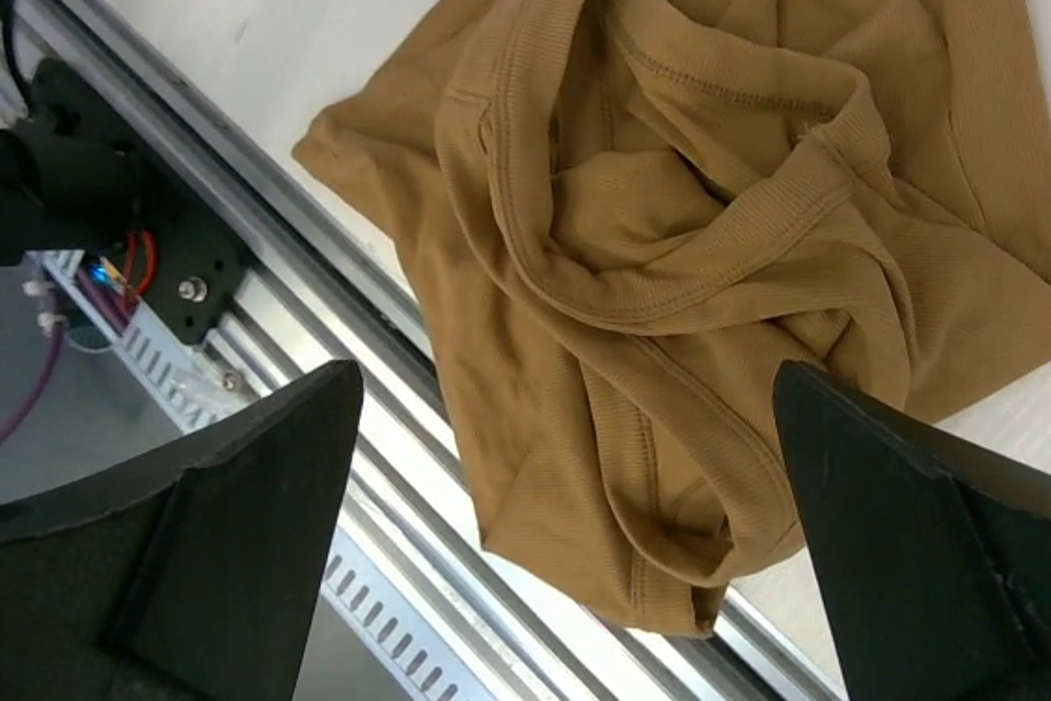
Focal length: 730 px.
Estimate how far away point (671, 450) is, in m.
0.278
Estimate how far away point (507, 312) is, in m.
0.318
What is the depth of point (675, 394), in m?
0.260
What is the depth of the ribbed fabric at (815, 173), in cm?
28.3
